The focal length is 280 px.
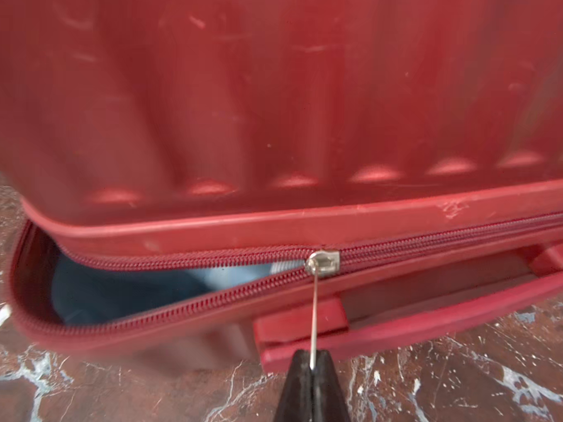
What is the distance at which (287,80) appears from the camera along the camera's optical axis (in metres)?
0.061

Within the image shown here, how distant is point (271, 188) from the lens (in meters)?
0.081

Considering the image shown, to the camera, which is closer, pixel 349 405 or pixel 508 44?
pixel 508 44

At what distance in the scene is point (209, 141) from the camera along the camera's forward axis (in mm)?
70

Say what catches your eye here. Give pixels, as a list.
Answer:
- slider (322, 262)

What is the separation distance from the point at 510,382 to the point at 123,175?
0.904 ft

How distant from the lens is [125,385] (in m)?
0.212

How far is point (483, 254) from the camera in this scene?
0.347 feet

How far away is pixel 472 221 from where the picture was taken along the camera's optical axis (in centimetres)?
9.5

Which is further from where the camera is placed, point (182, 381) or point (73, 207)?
point (182, 381)

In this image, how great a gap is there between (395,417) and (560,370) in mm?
138

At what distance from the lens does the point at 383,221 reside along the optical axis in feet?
0.295

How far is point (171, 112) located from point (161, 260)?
0.048 metres

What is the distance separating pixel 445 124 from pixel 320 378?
74mm

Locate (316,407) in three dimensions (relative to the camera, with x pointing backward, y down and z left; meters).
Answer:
(-0.070, 0.045, -0.009)

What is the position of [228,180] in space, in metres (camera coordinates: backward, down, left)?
(-0.078, -0.008, 0.014)

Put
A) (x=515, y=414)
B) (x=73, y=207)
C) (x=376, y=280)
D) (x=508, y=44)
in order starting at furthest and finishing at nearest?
(x=515, y=414), (x=376, y=280), (x=73, y=207), (x=508, y=44)

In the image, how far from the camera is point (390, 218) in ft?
0.295
